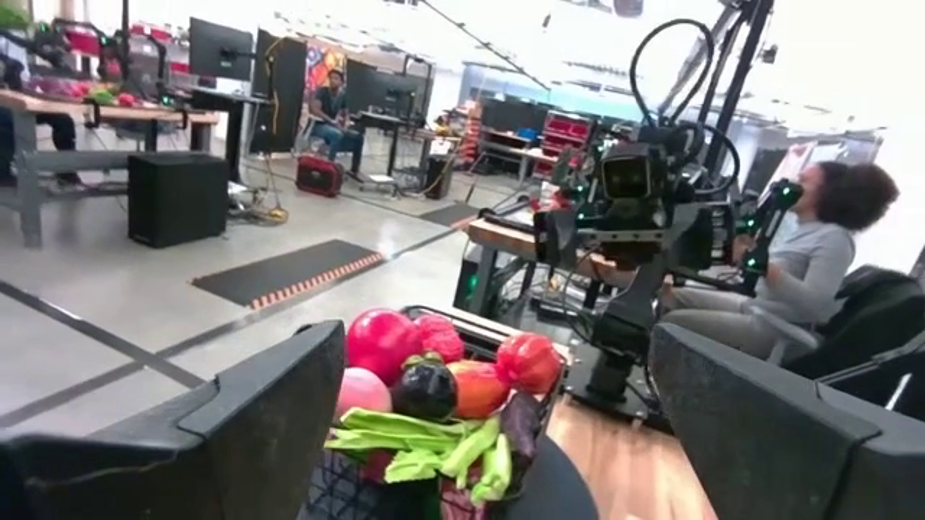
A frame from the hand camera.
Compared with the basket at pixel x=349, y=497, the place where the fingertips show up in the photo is higher.
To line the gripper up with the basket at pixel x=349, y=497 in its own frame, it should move 12.7 cm left and 32.2 cm down.
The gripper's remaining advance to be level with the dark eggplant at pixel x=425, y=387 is 26.5 cm.
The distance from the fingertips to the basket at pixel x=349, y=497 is 43.3 cm.
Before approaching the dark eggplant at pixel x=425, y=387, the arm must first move 4.7 cm left and 19.6 cm down.
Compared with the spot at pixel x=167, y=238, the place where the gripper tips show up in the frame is lower.
